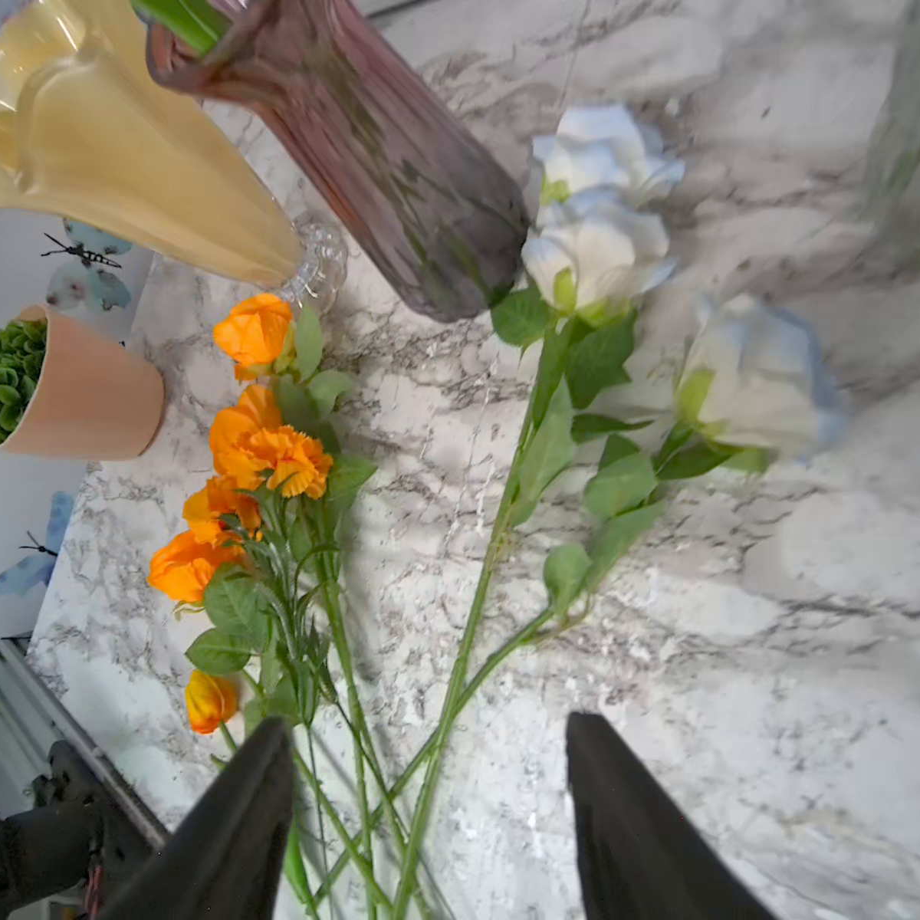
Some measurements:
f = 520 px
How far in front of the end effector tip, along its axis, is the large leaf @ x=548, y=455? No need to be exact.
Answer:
169 mm.
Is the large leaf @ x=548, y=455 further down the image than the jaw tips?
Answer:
No.
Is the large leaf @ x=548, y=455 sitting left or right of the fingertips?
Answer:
Right.
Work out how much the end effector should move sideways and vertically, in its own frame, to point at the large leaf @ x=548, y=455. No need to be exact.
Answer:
Right: 64 mm, down: 26 mm.
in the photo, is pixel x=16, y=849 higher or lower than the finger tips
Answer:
Lower.
